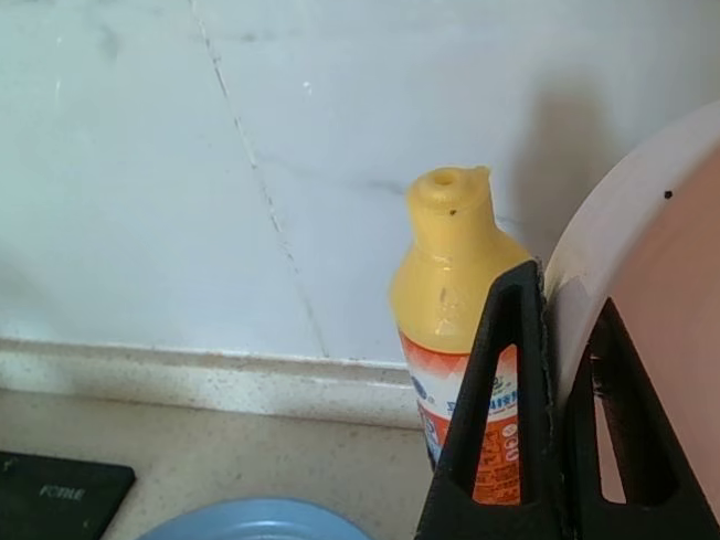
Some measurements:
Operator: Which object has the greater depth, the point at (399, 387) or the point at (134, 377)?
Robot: The point at (134, 377), it's more distant.
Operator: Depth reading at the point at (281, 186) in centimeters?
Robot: I'd estimate 40.9 centimeters.
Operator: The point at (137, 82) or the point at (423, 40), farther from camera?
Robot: The point at (137, 82) sits farther back.
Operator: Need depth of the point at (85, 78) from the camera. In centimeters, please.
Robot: 40.8 centimeters or so.
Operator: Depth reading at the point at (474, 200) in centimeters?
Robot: Depth: 23.3 centimeters.
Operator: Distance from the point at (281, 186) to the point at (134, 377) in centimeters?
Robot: Roughly 22.6 centimeters.
